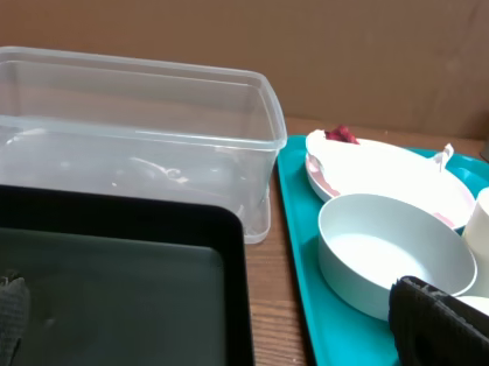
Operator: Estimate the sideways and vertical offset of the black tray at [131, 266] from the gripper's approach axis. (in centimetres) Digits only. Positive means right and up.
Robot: -6.6, -14.5
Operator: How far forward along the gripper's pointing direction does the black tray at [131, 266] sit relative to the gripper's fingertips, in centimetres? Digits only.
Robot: 16.9
